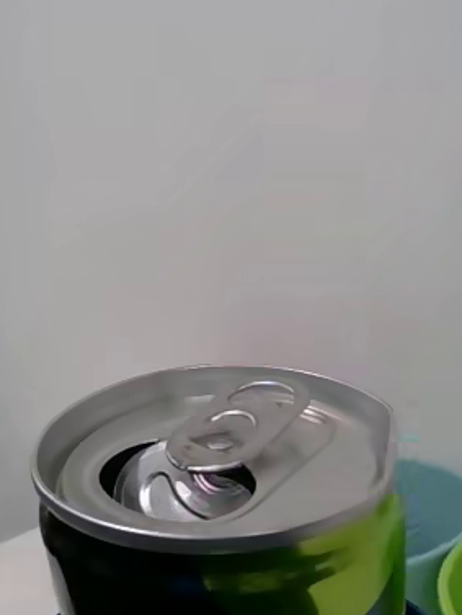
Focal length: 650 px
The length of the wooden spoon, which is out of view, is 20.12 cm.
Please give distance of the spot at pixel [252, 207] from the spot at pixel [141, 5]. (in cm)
19.8 centimetres.
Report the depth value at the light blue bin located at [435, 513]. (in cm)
40.6 centimetres.
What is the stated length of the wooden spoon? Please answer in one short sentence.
The stated length of the wooden spoon is 20.12 cm.
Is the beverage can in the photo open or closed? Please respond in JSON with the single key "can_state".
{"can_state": "open"}
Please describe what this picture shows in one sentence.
The picture shows a close view of the top of an opened metal beverage can with green and black sides, set against a plain pale background, with parts of a teal object and a bright green object at the lower right.
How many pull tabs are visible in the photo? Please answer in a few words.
One pull tab.
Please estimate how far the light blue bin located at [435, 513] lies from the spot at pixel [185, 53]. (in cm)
39.9 centimetres.
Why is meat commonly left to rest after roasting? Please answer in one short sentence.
Resting helps the meat retain its juices when it is carved.
